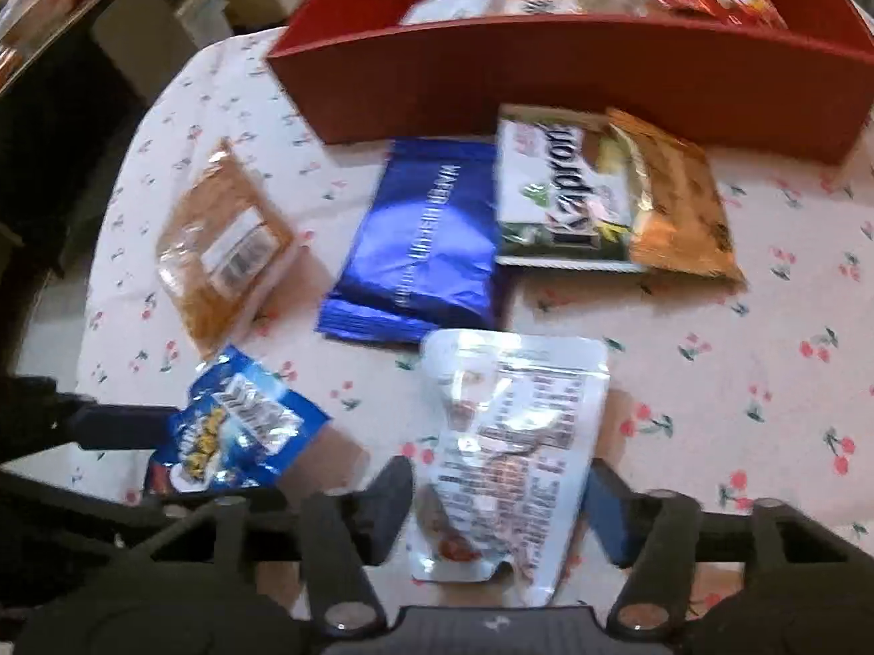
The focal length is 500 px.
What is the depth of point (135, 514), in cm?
9.6
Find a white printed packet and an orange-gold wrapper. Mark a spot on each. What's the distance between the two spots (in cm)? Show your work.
White printed packet: at (500, 494), depth: about 13.8 cm
Orange-gold wrapper: at (678, 226), depth: about 16.8 cm
Gap in the image plane: about 10.8 cm
Depth gap = 16.8 - 13.8 = 3.0 cm
Distance = sqrt(gap in the image plane^2 + depth gap^2) = sqrt(10.8^2 + 3.0^2) = 11.2 cm
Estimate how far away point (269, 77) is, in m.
0.297
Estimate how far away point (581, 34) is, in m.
0.163
